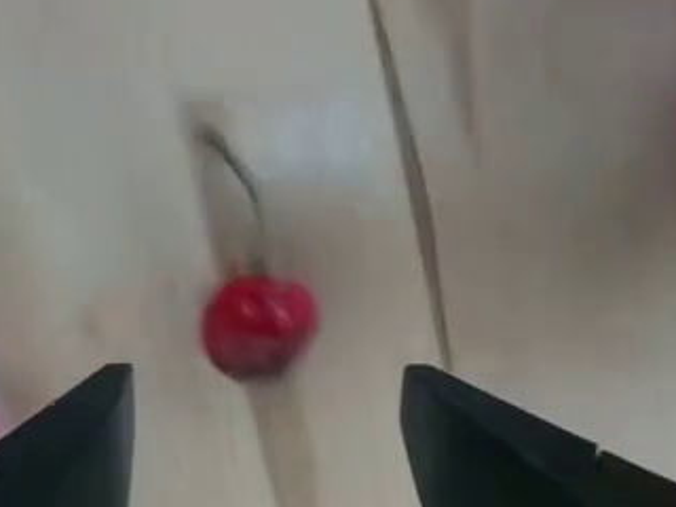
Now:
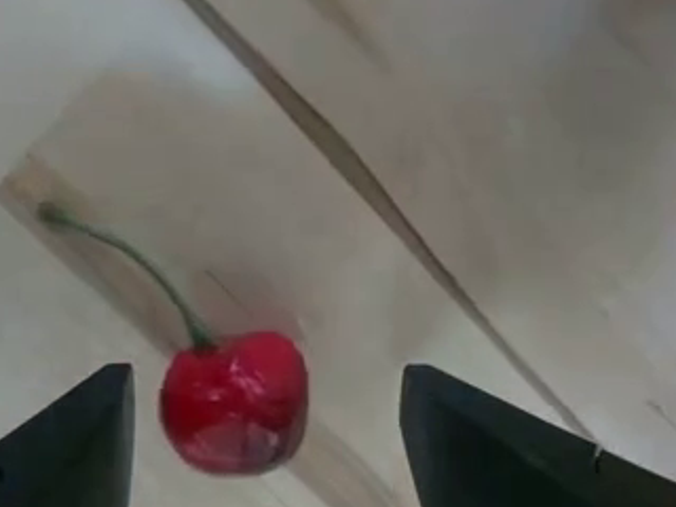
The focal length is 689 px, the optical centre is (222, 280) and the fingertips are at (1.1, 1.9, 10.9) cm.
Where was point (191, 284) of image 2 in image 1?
[275, 231]
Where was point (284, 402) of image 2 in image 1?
[291, 338]
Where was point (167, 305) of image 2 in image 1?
[246, 233]
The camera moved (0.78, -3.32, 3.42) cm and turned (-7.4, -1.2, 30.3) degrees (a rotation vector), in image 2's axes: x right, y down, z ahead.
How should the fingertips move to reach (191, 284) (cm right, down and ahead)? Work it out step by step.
Same point in image 1: (275, 231)
Lens distortion: small
Without the rotation = (275, 231) rotated by (7.4, 1.2, -30.3) degrees = (234, 120)
Disparity in y = 120 - 284 = -164 px
Pixels from centre = 120 - 280 = -160 px
Depth = (focal length * move down - pixels from centre * move ahead) / disparity = (689 * (-3.32) - (-160) * 3.42) / (-164) = (-2287.48 - (-547.2)) / (-164) = -1740.28 / (-164) = 10.6 cm
Right of the camera = (x - centre x) * depth / focal length = (191 - 222) * 10.6 / 689 = -0.5 cm
Down from the camera = (y - centre y) * depth / focal length = (284 - 280) * 10.6 / 689 = 0.1 cm
From the fingertips = (right, down, depth) - fingertips = (-0.5, 0.1, 10.6) - (1.1, 1.9, 10.9) = (-1.6, -1.8, -0.3) cm
Would the fingertips close on that exact spot? maybe
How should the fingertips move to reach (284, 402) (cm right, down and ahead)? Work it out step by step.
Same point in image 1: (291, 338)
Lens distortion: small
Without the rotation = (291, 338) rotated by (7.4, 1.2, -30.3) degrees = (302, 206)
Disparity in y = 206 - 402 = -196 px
Pixels from centre = 206 - 280 = -74 px
Depth = (focal length * move down - pixels from centre * move ahead) / disparity = (689 * (-3.32) - (-74) * 3.42) / (-196) = (-2287.48 - (-253.08)) / (-196) = -2034.4 / (-196) = 10.4 cm
Right of the camera = (x - centre x) * depth / focal length = (284 - 222) * 10.4 / 689 = 0.9 cm
Down from the camera = (y - centre y) * depth / focal length = (402 - 280) * 10.4 / 689 = 1.8 cm
From the fingertips = (right, down, depth) - fingertips = (0.9, 1.8, 10.4) - (1.1, 1.9, 10.9) = (-0.2, -0.1, -0.5) cm
Would the fingertips close on that exact spot? yes
